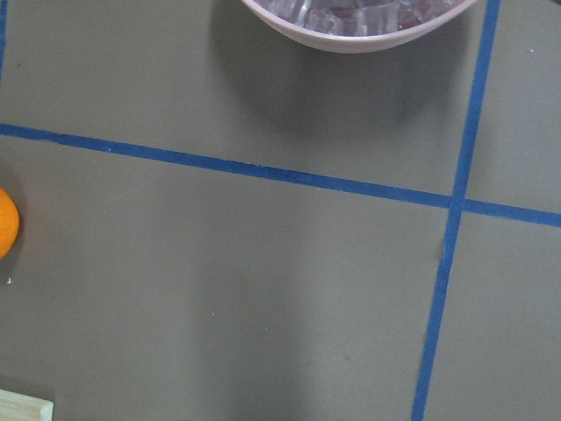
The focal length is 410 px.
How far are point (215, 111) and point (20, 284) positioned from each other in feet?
0.75

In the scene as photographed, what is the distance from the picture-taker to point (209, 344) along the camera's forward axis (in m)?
0.34

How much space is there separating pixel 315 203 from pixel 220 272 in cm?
9.8

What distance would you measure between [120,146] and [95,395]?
217mm

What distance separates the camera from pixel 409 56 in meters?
0.32

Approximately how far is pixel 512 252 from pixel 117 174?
1.072 feet

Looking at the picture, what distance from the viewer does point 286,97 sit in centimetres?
32.9

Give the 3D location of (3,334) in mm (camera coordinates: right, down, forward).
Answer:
(-248, 112, 359)

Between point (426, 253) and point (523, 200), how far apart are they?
0.277ft

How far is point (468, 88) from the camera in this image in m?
0.32

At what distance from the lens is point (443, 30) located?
315 millimetres

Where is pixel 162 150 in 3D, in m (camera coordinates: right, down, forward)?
(-0.100, -0.049, 0.340)

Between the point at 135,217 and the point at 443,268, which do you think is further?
the point at 135,217

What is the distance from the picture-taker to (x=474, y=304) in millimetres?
321

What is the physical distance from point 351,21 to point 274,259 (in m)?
0.19

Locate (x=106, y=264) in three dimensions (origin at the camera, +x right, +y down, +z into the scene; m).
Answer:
(-0.150, 0.047, 0.348)

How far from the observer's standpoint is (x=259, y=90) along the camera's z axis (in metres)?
0.33

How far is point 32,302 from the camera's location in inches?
14.00

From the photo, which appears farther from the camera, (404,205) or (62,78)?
(62,78)

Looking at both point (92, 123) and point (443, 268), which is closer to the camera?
point (443, 268)

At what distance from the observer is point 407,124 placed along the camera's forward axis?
0.32 m
